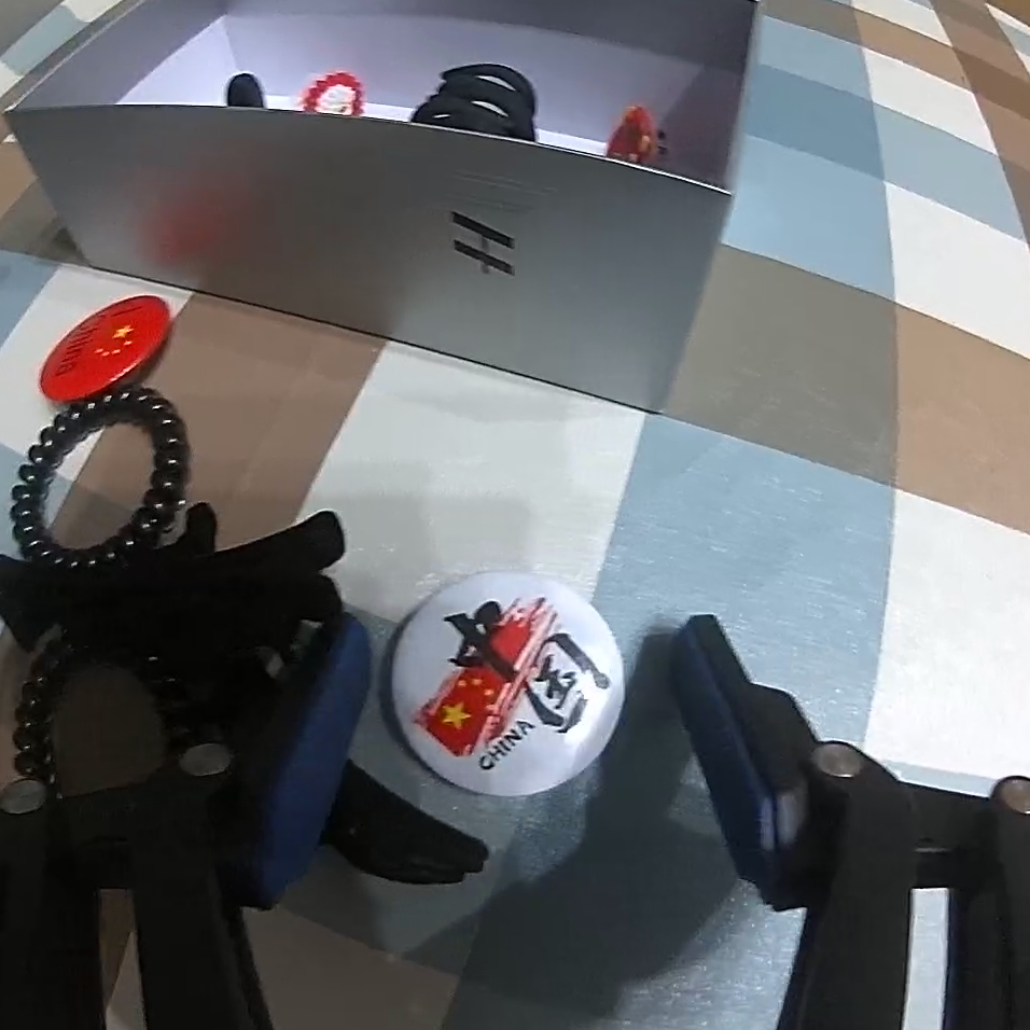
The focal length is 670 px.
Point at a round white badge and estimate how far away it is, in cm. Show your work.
Pixel: (509, 678)
Opposite edges: (392, 684), (623, 684)
Span in the image = 623 − 392 = 231 px
Real span ≈ 4.2 cm
Depth = focal length × real span / span in the image = 670 × 4.2 / 231 = 12.2 cm
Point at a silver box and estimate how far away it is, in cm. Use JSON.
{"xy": [562, 264], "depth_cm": 11.6}
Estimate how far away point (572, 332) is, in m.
0.132
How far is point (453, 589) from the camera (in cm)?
12.2
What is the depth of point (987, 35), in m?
0.290
